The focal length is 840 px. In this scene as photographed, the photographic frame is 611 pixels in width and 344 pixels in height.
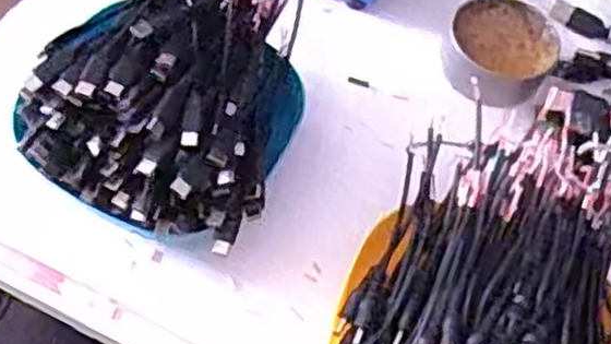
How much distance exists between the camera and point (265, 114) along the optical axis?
1.412ft

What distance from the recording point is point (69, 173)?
1.341 feet

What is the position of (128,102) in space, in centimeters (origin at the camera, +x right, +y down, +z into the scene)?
(-8.3, -3.3, 38.9)

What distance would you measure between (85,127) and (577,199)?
236 mm

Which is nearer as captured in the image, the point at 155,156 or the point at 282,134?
the point at 155,156

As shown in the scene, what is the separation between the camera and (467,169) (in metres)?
0.437

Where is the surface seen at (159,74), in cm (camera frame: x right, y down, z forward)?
(-7.0, -4.6, 39.7)

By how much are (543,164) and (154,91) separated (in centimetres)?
19.3

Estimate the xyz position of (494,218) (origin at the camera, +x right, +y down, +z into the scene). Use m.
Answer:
(0.088, 0.022, 0.411)

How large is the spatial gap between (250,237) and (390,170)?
90 millimetres

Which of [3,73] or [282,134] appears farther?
[3,73]

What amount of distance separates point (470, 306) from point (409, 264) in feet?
0.129

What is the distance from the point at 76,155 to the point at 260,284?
0.113 meters

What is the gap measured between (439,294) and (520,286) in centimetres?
3.5

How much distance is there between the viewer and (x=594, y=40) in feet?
1.803

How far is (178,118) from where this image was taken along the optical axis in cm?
39.2

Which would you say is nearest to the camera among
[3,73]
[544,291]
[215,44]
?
[544,291]

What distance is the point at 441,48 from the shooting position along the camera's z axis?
1.739 ft

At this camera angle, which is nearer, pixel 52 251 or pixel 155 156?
pixel 155 156

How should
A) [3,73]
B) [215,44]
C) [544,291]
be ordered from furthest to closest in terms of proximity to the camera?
[3,73], [215,44], [544,291]

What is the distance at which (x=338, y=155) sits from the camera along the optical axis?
1.566 ft

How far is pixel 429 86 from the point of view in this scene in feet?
1.705

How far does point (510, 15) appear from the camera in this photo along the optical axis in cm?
52.2
